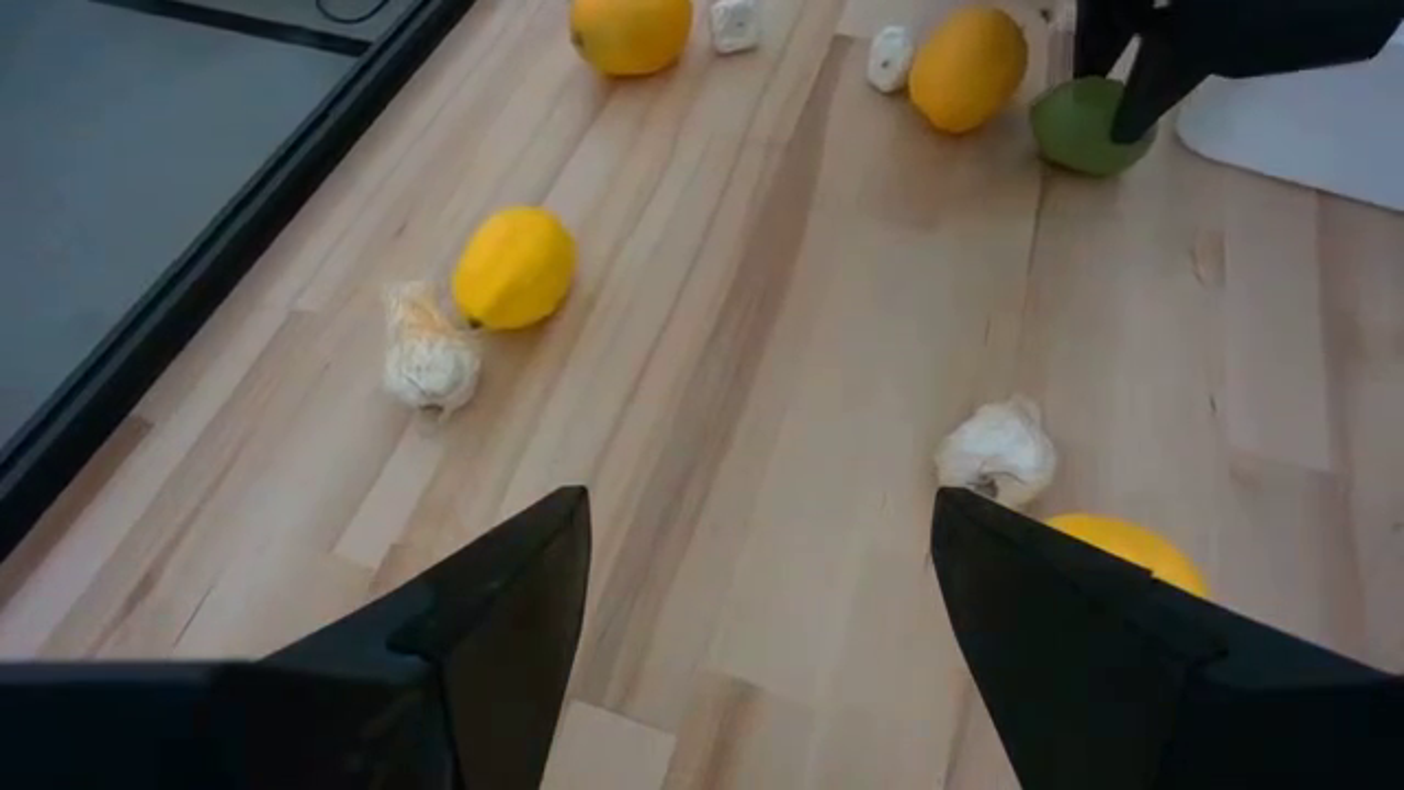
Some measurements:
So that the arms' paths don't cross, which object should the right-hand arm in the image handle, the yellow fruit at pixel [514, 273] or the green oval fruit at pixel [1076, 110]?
The green oval fruit.
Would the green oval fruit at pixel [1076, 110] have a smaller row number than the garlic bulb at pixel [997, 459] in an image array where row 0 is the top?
Yes.
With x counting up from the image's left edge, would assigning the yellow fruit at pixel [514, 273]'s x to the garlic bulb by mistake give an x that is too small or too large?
Too small.
